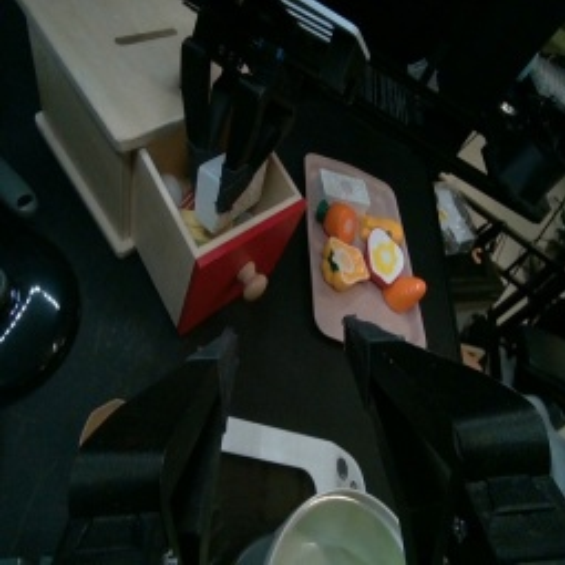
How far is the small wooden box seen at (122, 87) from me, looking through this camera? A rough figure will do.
Estimated at 0.27 meters.
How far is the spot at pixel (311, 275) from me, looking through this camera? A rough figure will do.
Estimated at 0.41 meters.
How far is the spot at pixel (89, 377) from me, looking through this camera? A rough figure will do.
Estimated at 0.29 meters.
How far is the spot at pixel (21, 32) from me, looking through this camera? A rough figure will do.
Estimated at 0.40 meters.
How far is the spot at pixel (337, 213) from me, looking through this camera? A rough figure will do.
Estimated at 0.44 meters.
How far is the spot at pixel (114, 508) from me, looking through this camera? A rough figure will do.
Estimated at 0.07 meters.
